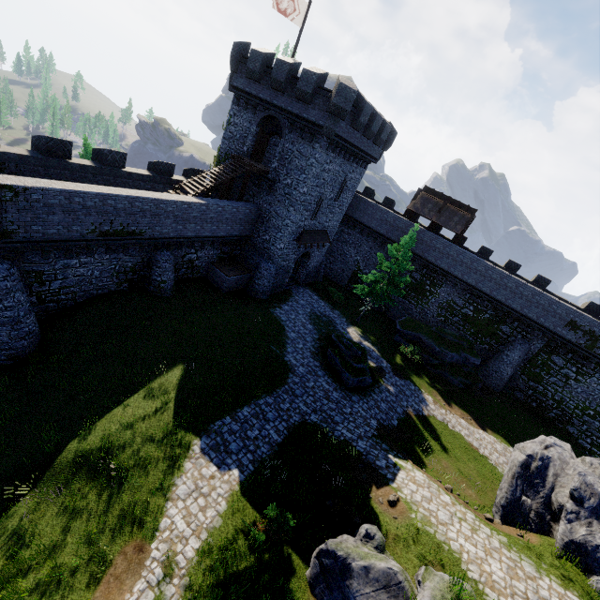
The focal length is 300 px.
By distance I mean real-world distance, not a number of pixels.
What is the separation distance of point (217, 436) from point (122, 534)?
15.2 feet

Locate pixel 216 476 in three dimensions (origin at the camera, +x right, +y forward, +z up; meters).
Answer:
(-3.49, 12.48, -7.35)

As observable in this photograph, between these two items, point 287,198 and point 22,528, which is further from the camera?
point 287,198

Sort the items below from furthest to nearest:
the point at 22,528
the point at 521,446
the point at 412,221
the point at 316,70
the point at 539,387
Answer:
the point at 412,221, the point at 539,387, the point at 316,70, the point at 521,446, the point at 22,528

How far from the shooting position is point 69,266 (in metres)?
16.5

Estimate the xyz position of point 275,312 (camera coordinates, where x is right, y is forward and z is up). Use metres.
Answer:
(-2.10, 25.31, -1.07)

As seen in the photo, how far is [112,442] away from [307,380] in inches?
431

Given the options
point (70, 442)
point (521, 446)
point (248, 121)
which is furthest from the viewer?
point (248, 121)

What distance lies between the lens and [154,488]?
11.6 m

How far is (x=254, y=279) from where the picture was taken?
1038 inches

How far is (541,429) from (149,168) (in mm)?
39305

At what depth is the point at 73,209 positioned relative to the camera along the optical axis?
574 inches

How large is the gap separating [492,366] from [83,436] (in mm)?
33523

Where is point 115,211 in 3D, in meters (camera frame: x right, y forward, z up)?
(-9.95, 16.20, 4.78)

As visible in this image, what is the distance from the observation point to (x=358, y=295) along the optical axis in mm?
37750

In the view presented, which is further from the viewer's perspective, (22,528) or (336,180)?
(336,180)

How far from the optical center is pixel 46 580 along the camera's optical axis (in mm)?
9148

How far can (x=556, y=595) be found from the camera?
10.0 metres

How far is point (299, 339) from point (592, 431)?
29208mm

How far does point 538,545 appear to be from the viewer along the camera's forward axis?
40.0 feet

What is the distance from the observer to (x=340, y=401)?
61.7 ft

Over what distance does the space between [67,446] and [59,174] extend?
14.3 metres

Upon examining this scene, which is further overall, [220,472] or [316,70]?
[316,70]
